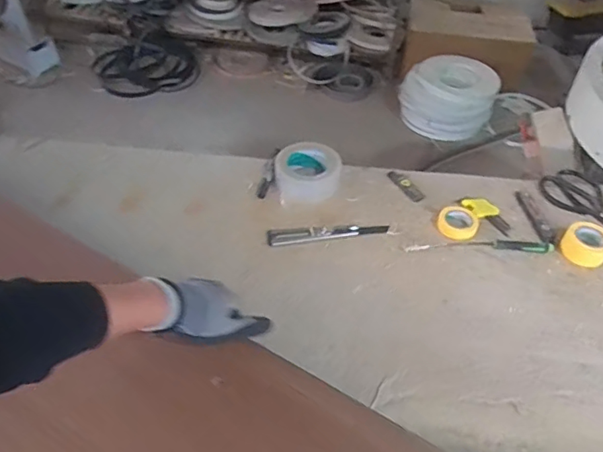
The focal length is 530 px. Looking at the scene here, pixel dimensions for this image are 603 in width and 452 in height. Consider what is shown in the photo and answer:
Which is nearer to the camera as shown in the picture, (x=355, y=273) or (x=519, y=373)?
(x=519, y=373)

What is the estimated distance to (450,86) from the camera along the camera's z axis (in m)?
2.28

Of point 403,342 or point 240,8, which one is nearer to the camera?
point 403,342

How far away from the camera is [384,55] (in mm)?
2556

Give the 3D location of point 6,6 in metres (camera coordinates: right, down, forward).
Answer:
(-1.206, -0.900, 2.137)

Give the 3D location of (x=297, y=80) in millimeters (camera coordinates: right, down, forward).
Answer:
(-21, -707, 2546)

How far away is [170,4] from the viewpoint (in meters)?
2.47

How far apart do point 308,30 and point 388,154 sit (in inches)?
29.30

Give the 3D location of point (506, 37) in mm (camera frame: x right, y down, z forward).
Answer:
(954, -877, 2458)

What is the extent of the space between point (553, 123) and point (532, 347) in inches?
22.84

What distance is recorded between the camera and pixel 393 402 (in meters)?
0.66

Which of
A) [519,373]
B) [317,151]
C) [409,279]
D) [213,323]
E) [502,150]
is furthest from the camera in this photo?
[502,150]

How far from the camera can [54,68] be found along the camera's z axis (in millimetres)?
2404

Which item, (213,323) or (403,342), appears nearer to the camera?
(213,323)

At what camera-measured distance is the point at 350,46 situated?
2.58m

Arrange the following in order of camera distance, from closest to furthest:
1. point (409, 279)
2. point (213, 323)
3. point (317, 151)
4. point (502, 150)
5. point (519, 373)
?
point (213, 323), point (519, 373), point (409, 279), point (317, 151), point (502, 150)

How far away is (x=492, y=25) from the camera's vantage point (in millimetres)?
2497

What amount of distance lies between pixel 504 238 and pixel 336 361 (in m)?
0.35

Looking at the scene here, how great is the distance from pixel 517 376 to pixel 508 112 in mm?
2061

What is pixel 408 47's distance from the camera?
2495 millimetres

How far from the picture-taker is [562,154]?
42.15 inches

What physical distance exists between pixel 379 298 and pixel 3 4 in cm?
218.4

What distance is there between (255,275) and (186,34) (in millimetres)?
2087
